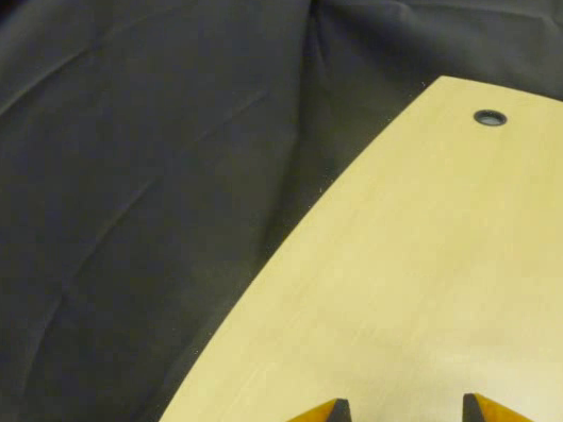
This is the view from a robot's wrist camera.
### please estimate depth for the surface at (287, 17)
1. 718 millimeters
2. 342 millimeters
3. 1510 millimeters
1

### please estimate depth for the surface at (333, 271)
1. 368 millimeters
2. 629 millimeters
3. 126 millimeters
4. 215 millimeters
1

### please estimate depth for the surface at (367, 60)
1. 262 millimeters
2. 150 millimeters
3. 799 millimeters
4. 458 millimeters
3

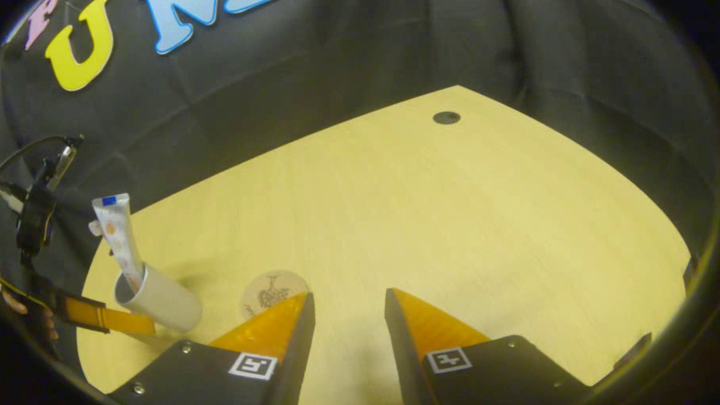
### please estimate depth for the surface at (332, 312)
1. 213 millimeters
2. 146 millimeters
1

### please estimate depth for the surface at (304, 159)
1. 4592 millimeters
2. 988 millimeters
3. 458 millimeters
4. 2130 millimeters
3

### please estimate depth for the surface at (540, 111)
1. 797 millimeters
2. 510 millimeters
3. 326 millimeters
2

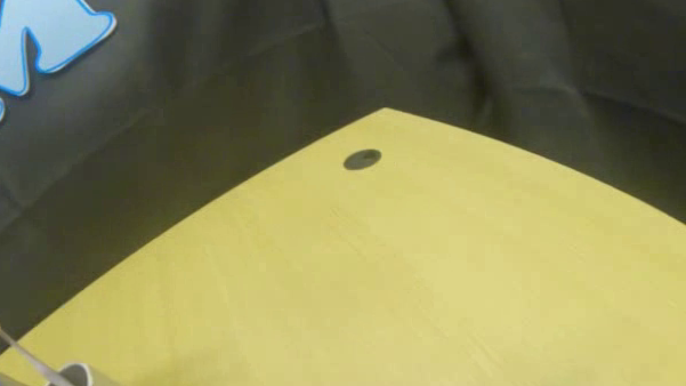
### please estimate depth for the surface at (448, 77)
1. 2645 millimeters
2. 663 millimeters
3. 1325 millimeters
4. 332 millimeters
2

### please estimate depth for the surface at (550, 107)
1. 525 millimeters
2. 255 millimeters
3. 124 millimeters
1

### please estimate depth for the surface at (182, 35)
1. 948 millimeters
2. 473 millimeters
2

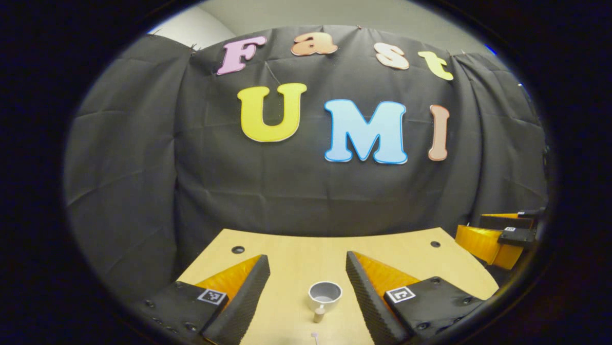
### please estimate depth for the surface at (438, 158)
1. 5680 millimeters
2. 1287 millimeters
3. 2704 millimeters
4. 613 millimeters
4

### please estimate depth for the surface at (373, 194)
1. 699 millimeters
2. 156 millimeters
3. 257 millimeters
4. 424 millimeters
1

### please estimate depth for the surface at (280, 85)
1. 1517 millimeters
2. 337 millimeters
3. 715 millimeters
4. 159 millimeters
3

